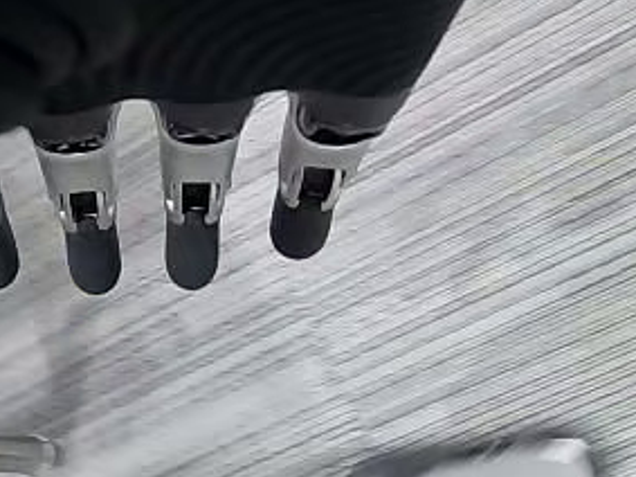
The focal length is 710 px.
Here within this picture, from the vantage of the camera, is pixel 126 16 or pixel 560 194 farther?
pixel 560 194

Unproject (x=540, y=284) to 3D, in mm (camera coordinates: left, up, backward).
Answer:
(-168, -39, -616)

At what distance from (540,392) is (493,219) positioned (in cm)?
14.1

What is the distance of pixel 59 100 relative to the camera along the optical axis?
0.300ft

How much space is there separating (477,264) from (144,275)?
292 mm

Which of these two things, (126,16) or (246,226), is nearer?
(126,16)

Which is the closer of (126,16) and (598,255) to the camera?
(126,16)

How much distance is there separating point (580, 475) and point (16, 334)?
1.697ft

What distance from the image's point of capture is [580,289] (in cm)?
61.3

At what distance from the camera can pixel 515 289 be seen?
0.618 meters

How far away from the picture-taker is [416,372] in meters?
0.620

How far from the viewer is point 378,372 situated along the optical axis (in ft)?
2.048

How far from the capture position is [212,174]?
0.484 feet

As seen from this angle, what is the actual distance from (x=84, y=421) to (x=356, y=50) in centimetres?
64.7

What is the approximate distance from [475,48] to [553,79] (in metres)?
0.065

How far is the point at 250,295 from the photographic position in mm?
649

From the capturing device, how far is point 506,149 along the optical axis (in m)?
0.634

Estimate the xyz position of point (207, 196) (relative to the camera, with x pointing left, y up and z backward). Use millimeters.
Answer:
(24, 9, -155)

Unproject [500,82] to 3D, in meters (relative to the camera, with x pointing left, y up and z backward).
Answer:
(-0.140, 0.124, -0.642)

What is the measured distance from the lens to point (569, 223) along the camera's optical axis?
62.0cm

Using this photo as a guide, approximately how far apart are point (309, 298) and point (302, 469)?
0.150 metres
